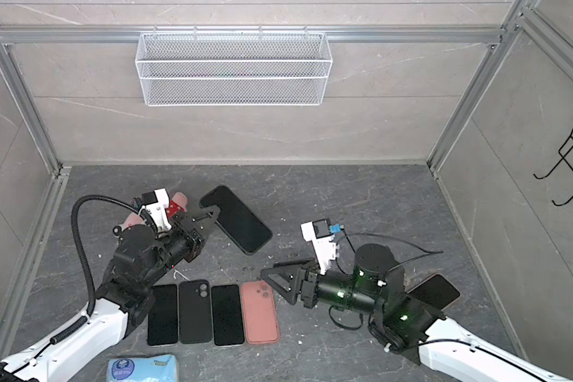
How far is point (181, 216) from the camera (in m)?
0.703
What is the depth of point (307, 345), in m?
0.878
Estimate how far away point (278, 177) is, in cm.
120.6
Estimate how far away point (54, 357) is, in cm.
47.8
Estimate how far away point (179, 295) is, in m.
0.947
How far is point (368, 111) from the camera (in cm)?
113.1
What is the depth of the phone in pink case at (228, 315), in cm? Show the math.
Real span ≈ 13.8 cm
Edges: (226, 285), (229, 345)
Apparent span = √((229 - 226)² + (345 - 285)²) = 60 px
Focal length ≈ 400 px
Distance from the camera = focal length × real span / apparent span = 400 × 13.8 / 60 = 92.0 cm
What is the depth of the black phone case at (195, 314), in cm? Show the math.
Real span ≈ 13.4 cm
Edges: (195, 286), (195, 343)
Apparent span = 343 - 286 = 57 px
Distance from the camera = focal length × real span / apparent span = 400 × 13.4 / 57 = 94.0 cm
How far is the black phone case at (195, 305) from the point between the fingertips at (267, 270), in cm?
27.0
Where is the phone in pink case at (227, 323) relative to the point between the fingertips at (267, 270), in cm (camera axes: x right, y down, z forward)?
-7.2, 15.2, 17.3
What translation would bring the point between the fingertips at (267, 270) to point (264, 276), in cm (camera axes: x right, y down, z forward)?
-0.9, 0.5, -3.4
